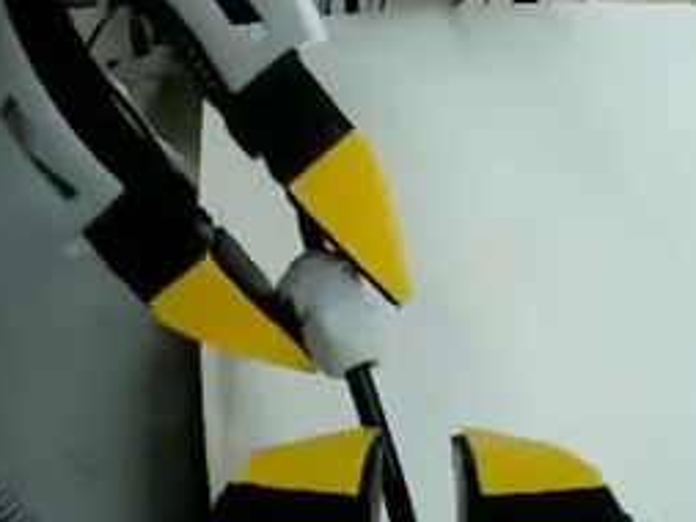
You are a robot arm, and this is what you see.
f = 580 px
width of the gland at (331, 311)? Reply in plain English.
That'd be about 19 millimetres.
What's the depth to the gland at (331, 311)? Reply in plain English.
Maybe 134 millimetres.
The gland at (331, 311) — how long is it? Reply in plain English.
I'd say 31 millimetres.
